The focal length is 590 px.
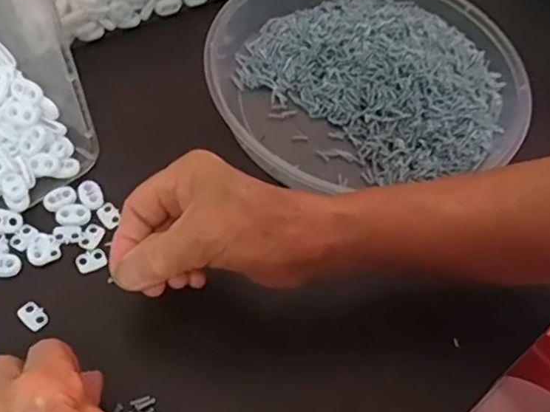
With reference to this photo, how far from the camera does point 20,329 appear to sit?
1.109ft

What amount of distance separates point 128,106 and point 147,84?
0.02m

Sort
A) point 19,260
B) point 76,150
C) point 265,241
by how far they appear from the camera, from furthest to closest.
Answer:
point 76,150 > point 19,260 > point 265,241

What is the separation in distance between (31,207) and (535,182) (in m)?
0.30

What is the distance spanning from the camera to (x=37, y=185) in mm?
391

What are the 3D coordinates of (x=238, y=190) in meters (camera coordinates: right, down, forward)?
(-0.019, -0.006, 0.294)

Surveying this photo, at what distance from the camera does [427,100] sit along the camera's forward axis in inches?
17.98

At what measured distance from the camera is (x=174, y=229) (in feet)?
0.95

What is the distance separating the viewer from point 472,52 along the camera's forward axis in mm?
491

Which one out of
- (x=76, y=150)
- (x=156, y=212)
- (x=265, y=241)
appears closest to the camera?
(x=265, y=241)

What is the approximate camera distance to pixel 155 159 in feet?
1.55

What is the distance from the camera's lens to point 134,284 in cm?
30.0

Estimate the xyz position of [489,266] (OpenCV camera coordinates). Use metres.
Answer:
(0.115, 0.035, 0.328)

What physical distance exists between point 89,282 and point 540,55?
68.8cm

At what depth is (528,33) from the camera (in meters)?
0.80

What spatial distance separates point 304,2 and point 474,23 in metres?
0.14

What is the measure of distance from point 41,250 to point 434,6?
1.217 ft

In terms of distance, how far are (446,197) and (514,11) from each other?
1.848ft

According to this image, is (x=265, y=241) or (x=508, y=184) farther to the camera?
(x=508, y=184)

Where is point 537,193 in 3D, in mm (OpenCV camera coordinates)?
(134, -4, 318)

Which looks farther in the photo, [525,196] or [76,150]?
[76,150]

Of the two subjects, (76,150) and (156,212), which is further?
(76,150)

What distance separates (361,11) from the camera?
509mm
